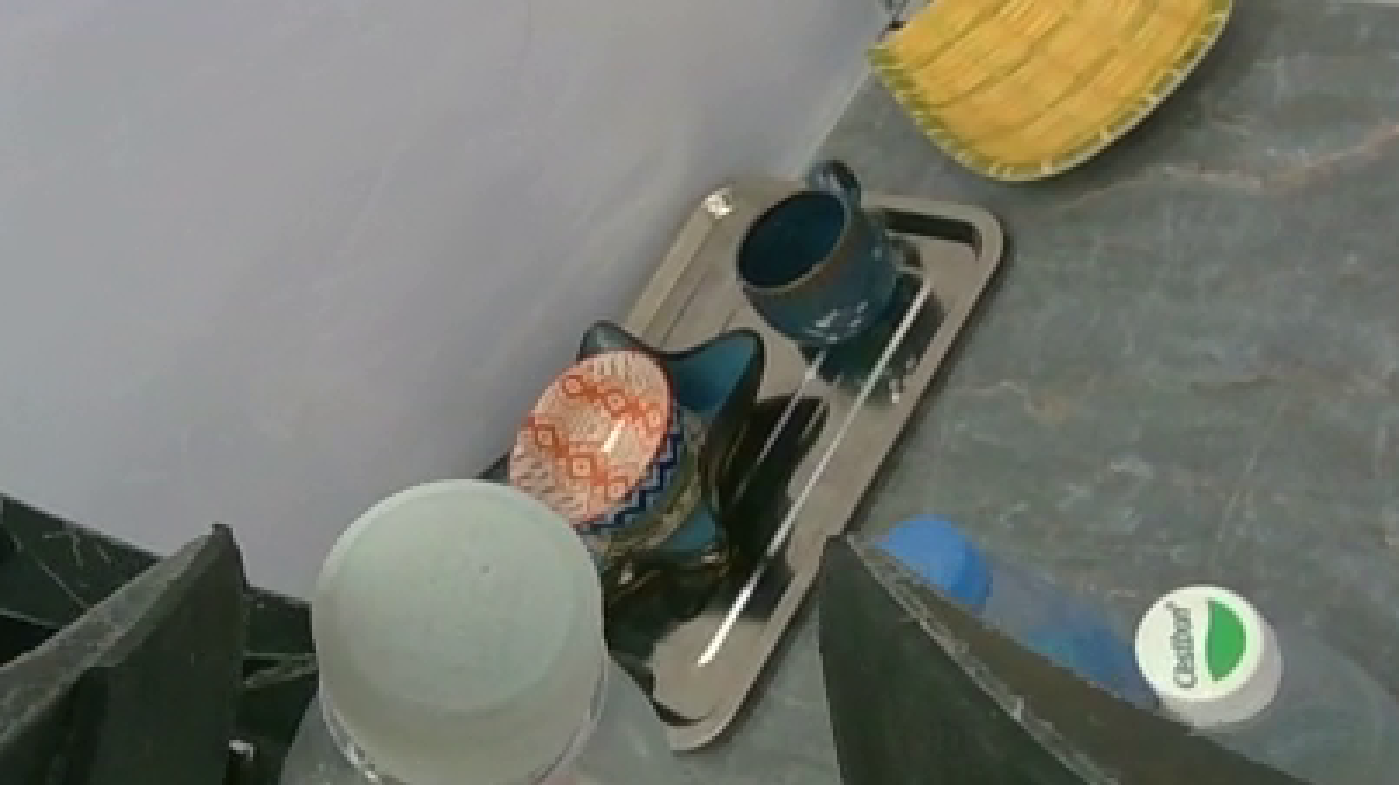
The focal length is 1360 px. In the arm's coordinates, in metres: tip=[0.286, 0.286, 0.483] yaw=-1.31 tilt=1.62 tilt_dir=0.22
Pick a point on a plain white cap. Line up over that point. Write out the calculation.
Plain white cap: pixel (459, 599)
Spot straight below the gripper: (542, 575)
Offset right in the image ≈ -0.009 m
Offset up in the image ≈ -0.002 m
Image right, in the arm's axes = (cos(yaw), sin(yaw)) = (cos(-1.31), sin(-1.31)) = (0.258, -0.966)
Image up, in the arm's axes = (-sin(yaw), cos(yaw)) = (0.966, 0.258)
Move = offset right × image right + offset up × image up = -0.009 × (0.258, -0.966) + (-0.002) × (0.966, 0.258) = (-0.004, 0.008) m
Goal = tip + move = (0.286, 0.286) + (-0.004, 0.008) = (0.282, 0.294) m
Distance to move = √((-0.004)² + 0.008²) = 0.009 m
Lined up already (within 0.02 m)? 0.009 < 0.02, so yes
